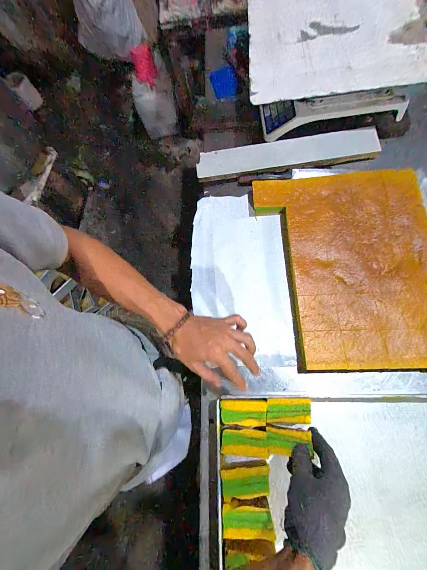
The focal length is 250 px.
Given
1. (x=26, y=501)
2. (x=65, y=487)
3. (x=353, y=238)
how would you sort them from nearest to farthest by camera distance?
(x=26, y=501) < (x=65, y=487) < (x=353, y=238)

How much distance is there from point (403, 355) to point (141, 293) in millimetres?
473

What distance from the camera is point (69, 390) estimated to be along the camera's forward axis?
23.4 cm

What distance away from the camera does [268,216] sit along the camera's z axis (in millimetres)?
604

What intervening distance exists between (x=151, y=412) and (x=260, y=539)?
0.785 ft

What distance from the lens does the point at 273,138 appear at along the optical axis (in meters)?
0.65

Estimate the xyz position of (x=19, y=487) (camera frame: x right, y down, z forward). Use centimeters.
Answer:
(-14.0, 14.5, 17.8)

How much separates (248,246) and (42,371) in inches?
19.16

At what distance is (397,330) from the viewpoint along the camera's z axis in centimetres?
45.5

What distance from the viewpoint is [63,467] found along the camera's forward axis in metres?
0.22

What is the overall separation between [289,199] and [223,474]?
56.3 centimetres

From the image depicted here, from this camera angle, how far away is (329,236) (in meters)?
0.55

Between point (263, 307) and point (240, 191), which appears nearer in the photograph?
point (263, 307)

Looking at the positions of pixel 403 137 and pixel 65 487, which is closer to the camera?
pixel 65 487

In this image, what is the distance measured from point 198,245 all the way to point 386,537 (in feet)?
2.05

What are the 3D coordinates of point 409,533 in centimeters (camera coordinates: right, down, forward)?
(30.5, 38.6, 38.5)

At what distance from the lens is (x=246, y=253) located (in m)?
0.60

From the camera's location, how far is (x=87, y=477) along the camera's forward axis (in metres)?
0.25

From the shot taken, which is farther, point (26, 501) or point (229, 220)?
point (229, 220)

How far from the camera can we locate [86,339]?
0.26 m

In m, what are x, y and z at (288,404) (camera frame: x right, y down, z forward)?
(0.124, 0.199, 0.412)

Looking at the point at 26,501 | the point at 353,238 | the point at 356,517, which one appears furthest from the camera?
the point at 353,238

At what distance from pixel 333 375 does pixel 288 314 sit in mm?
145
